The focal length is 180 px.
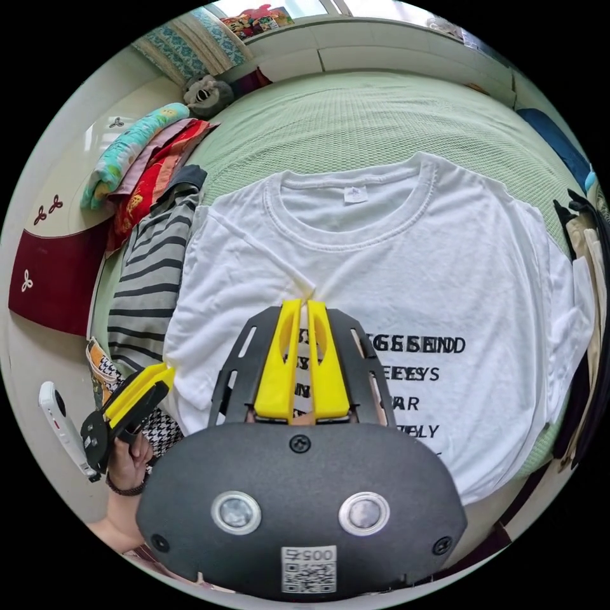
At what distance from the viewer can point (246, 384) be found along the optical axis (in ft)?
0.220

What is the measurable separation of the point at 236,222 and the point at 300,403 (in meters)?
0.240

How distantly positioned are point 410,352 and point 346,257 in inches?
4.30

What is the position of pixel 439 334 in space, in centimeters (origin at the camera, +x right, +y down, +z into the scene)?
(12.1, 2.2, 13.4)

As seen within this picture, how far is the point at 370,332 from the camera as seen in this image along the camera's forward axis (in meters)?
0.154

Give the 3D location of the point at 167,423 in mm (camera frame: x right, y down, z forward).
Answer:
(-524, 428, 463)

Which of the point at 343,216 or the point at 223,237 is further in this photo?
the point at 223,237

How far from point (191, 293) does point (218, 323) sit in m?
0.070

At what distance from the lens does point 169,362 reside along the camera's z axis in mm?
205

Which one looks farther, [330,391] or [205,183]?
[205,183]

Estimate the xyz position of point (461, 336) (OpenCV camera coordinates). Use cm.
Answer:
(14.4, 2.5, 12.6)

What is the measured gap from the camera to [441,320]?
135mm

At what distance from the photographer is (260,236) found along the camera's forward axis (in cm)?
20.5

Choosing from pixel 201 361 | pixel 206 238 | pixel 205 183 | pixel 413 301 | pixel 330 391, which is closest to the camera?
pixel 330 391

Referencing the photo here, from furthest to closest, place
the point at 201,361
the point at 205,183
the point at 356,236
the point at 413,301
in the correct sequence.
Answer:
the point at 205,183 → the point at 201,361 → the point at 356,236 → the point at 413,301

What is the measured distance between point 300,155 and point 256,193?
100mm

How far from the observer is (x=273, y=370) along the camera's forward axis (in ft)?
0.242

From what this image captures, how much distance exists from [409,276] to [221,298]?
0.692 feet

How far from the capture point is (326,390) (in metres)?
0.067

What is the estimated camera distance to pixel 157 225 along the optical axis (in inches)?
9.69

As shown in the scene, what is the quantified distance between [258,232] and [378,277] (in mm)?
152

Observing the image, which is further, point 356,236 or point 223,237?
point 223,237

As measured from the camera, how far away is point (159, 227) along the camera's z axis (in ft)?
0.795
